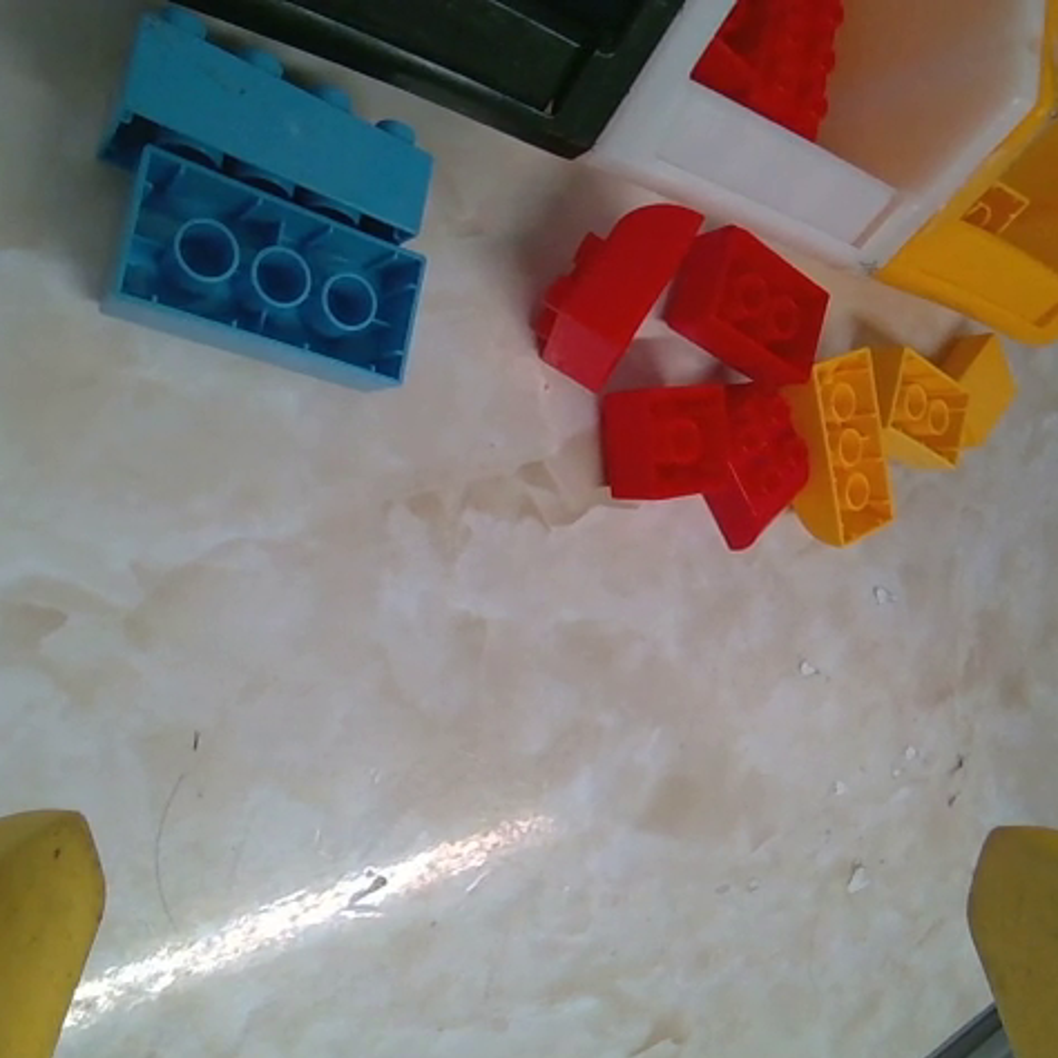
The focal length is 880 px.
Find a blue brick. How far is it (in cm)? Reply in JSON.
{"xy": [228, 266], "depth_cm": 18.3}
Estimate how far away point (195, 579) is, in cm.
20.4
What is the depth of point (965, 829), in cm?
39.9
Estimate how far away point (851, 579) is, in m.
0.34
